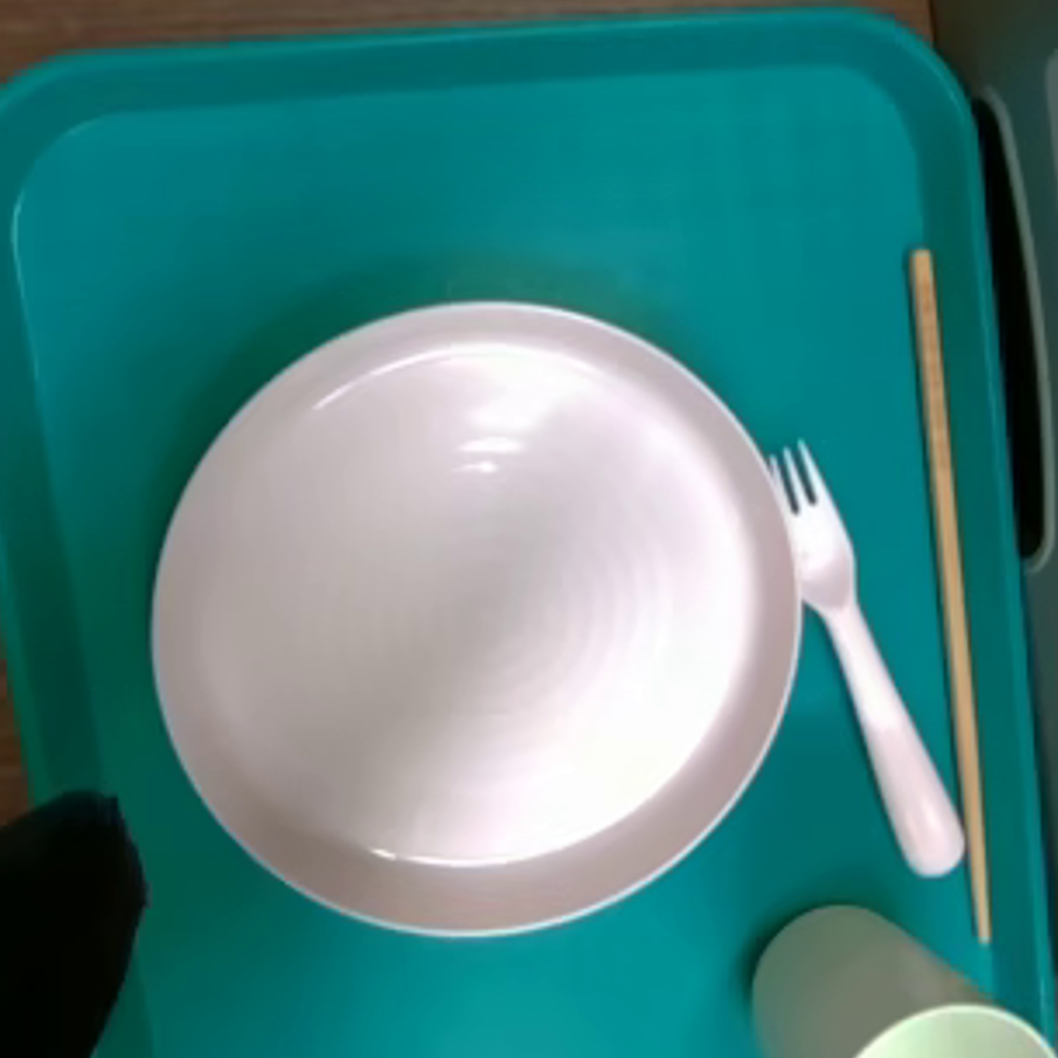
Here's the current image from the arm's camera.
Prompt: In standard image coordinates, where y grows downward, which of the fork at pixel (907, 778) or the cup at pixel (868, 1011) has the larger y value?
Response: the cup

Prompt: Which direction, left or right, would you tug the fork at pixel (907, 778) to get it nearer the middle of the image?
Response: left

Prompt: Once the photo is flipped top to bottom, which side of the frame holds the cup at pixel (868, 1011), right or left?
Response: right

